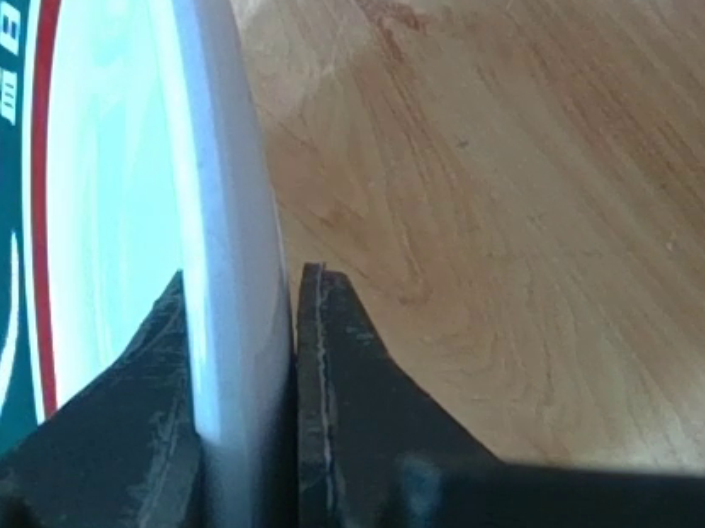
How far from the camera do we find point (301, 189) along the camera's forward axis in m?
0.29

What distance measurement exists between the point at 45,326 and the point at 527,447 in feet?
0.38

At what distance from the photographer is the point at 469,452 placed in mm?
87

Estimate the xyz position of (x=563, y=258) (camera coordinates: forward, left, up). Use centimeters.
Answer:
(25.6, -4.7, 0.2)

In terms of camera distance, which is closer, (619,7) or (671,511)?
(671,511)

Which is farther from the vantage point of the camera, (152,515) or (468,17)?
(468,17)

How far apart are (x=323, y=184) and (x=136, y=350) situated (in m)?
0.18

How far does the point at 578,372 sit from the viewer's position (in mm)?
257

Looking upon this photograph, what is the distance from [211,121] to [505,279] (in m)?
0.18

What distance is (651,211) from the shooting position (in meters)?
0.25

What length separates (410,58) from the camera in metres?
0.27

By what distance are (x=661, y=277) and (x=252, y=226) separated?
6.64 inches

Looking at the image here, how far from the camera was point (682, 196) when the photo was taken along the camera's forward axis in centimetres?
24.2

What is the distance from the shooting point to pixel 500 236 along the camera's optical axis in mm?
263

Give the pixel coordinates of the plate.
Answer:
[140,48]

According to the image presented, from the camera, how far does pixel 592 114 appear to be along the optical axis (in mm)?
249

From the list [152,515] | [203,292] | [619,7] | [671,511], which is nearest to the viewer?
[671,511]

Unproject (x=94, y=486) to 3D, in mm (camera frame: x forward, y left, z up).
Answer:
(78, 18, -16)
